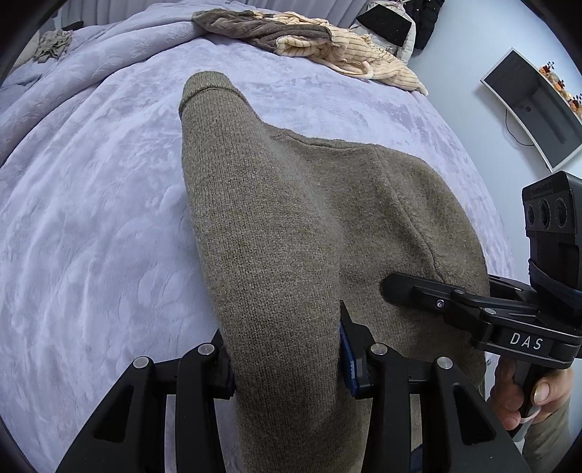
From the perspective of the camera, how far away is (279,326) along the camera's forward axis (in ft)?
0.238

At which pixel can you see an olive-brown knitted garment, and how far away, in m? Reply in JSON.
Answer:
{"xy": [291, 218], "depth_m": 0.091}

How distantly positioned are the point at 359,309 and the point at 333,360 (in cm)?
5.7

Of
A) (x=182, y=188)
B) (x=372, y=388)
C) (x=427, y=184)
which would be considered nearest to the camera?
(x=372, y=388)

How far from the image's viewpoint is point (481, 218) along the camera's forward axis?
39.4 cm

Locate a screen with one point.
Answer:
(535,109)

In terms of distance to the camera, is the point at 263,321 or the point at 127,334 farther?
the point at 127,334

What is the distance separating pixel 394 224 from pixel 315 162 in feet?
0.246

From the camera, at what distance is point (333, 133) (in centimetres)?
31.8

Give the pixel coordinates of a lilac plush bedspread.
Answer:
(91,218)

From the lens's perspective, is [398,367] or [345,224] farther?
[345,224]

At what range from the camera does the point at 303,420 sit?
0.230 feet

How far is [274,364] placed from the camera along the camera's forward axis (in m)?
0.070

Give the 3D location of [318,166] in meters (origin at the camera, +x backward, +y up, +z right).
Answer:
(-0.162, 0.062, 0.020)

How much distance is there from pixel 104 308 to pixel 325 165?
0.703ft

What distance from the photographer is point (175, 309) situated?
155 millimetres

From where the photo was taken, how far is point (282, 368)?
7.0 cm

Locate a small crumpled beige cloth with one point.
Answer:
(53,46)

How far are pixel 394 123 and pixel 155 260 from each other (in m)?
0.513

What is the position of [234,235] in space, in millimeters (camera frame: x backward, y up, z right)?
(-80, 5, -21)

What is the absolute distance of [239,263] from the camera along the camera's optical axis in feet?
0.251
